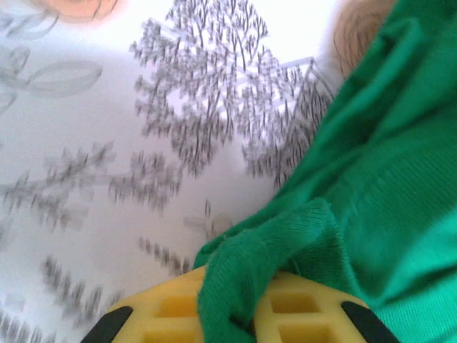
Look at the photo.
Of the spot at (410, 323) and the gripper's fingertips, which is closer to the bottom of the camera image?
the spot at (410, 323)
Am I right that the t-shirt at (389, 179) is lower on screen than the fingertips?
no
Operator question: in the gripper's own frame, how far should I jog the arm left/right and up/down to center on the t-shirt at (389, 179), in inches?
right by 1.8 inches / up by 1.3 inches
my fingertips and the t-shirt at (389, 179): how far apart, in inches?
about 2.3 inches
